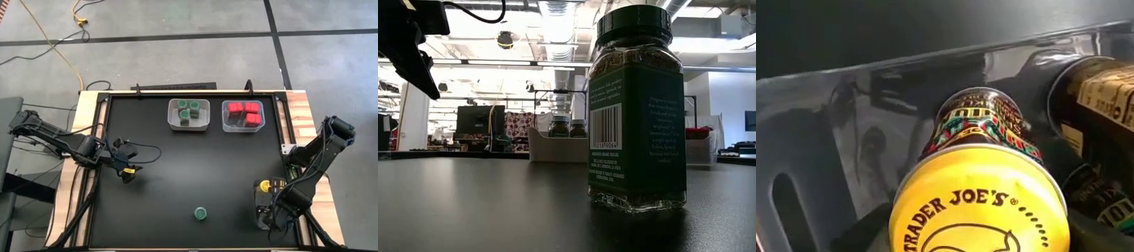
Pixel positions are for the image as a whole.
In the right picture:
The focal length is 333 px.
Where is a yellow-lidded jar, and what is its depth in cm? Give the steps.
Location: (976, 226)
Opposite edges: (889, 228), (1068, 228)
Size in pixels = 1068 − 889 = 179 px
True size ≈ 4.6 cm
Distance from the camera = focal length × true size / size in pixels = 333 × 4.6 / 179 = 8.6 cm
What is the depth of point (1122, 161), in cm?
11.3
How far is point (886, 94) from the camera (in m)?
0.190
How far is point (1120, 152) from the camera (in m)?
0.114
